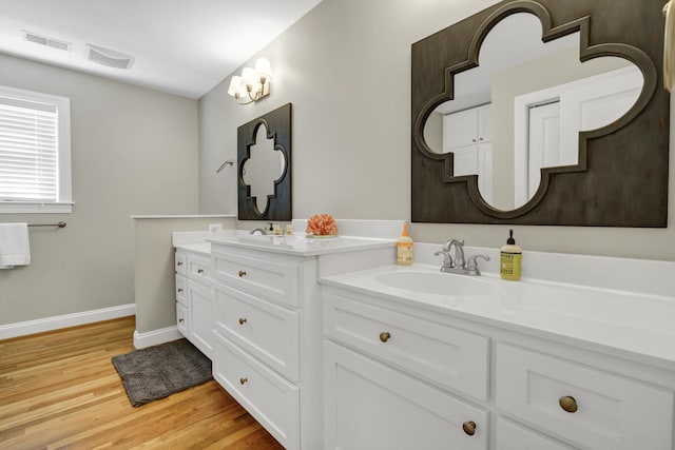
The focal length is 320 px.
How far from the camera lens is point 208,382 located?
6.39 feet

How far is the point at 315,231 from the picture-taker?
5.81 ft

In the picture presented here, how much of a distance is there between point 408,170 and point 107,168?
2.98 metres

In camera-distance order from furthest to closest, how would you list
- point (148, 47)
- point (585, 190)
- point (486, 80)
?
point (148, 47) > point (486, 80) > point (585, 190)

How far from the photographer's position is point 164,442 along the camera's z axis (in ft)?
4.71

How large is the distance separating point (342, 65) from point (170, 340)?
2419 mm

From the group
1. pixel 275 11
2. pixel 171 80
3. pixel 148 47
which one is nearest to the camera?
pixel 275 11

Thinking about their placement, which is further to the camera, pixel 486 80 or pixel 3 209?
pixel 3 209

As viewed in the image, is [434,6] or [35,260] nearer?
[434,6]

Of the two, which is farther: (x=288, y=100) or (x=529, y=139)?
(x=288, y=100)

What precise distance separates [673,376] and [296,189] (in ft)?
6.50

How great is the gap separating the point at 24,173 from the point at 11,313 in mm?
1170

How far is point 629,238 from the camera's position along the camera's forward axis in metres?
0.99

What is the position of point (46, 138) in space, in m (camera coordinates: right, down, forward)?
(-2.52, -0.75, 2.78)

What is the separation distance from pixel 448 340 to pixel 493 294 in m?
0.27

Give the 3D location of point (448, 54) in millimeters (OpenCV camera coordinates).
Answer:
(478, -734, 1378)

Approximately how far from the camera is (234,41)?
8.03 ft

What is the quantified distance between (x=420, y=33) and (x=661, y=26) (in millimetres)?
851

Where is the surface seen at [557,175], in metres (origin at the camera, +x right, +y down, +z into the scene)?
(0.77, -0.17, 1.12)

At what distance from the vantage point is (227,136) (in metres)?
3.10

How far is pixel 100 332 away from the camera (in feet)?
9.20

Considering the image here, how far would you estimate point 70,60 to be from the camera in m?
2.70

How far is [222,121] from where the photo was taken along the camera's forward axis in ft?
10.4
